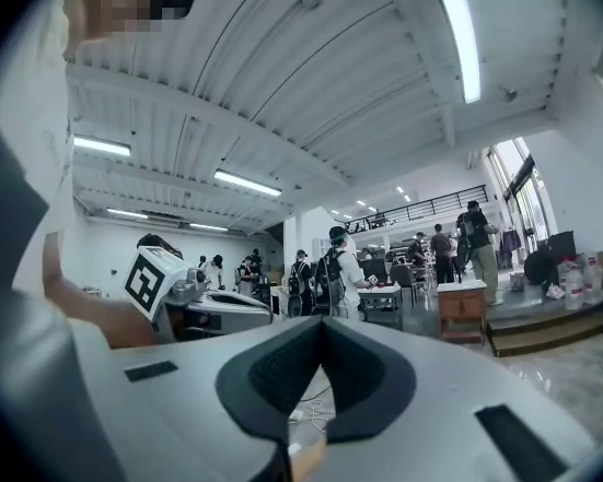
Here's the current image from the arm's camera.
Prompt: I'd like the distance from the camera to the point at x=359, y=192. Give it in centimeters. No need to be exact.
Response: ~322 centimeters.

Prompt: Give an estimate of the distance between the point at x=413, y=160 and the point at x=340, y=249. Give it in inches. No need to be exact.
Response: ~89 inches.

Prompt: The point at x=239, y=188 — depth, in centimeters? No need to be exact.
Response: ~355 centimeters.

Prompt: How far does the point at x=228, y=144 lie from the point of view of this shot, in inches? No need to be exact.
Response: ~85 inches.

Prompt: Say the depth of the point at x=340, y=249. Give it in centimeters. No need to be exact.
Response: ~171 centimeters.

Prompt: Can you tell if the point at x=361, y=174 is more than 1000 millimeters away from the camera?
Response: Yep.

